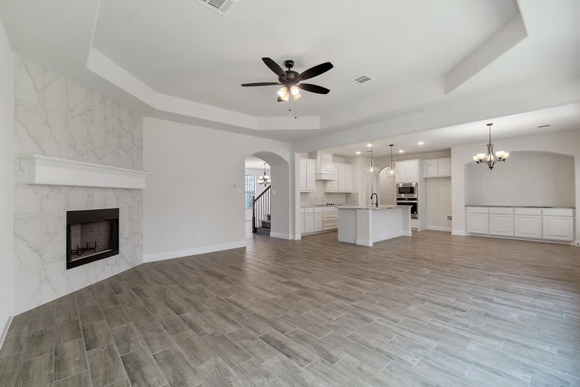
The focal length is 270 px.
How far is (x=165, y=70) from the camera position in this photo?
12.8 feet

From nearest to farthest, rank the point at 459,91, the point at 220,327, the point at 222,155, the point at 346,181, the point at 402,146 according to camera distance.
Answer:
the point at 220,327 < the point at 459,91 < the point at 222,155 < the point at 402,146 < the point at 346,181

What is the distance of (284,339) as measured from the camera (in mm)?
2330

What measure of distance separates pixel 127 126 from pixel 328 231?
272 inches

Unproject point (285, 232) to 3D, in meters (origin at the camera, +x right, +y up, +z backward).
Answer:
(-0.12, -1.15, -7.89)

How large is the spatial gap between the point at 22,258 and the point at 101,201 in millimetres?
1298

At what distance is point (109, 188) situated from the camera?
168 inches

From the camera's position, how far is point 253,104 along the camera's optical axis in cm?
536

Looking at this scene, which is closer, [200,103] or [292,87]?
[292,87]

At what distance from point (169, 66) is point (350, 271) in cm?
416

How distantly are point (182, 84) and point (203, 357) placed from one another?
158 inches

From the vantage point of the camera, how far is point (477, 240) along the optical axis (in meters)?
7.52

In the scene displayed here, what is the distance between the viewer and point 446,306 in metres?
3.00

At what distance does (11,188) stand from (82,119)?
1387 millimetres

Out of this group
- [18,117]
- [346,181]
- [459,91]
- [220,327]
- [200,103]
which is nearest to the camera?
[220,327]

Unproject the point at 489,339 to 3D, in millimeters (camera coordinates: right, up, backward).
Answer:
(1727, -1264, -2314)

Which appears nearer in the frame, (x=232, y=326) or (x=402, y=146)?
(x=232, y=326)

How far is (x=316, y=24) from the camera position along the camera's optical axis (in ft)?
9.60

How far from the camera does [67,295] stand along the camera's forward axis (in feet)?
11.3

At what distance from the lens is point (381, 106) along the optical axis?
4.99 m

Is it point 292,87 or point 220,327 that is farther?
point 292,87

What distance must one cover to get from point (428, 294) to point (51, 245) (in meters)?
4.75

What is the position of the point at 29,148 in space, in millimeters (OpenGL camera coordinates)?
(-3050, 524, -3127)
